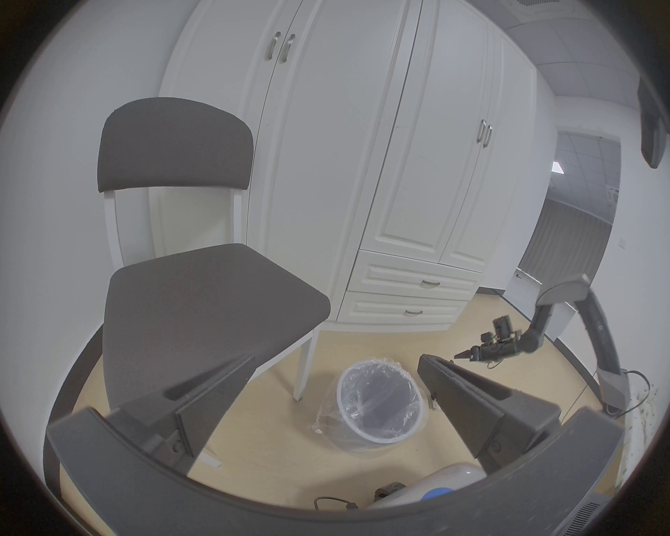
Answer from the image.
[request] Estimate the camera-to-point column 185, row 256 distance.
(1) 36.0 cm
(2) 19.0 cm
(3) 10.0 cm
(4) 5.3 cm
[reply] (1) 36.0 cm
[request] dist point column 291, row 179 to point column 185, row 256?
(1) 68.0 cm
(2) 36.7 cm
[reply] (2) 36.7 cm
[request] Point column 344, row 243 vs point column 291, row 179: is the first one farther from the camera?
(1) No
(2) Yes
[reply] (2) Yes
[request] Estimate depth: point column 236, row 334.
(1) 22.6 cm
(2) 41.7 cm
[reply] (1) 22.6 cm
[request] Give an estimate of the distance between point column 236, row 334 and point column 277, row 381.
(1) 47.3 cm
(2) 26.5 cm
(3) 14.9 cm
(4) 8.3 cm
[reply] (1) 47.3 cm
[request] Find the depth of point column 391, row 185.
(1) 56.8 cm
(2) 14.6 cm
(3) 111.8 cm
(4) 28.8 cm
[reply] (1) 56.8 cm
